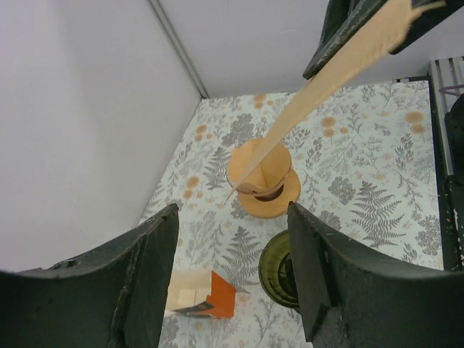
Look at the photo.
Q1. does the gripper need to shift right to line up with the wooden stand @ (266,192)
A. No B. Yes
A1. B

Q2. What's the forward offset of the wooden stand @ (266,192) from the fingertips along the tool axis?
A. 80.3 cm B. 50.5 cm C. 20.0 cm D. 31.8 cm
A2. C

